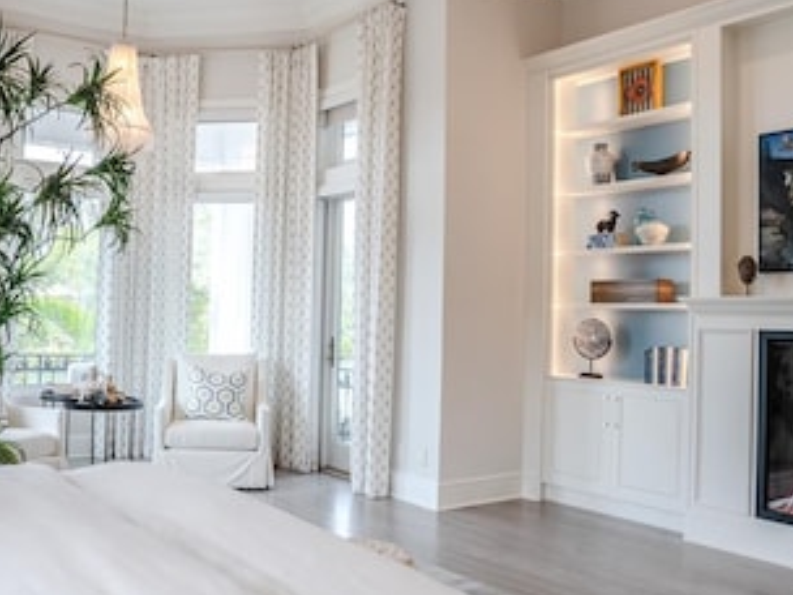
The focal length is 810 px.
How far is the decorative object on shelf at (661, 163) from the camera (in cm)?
486.3
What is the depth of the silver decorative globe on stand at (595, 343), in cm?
514.8
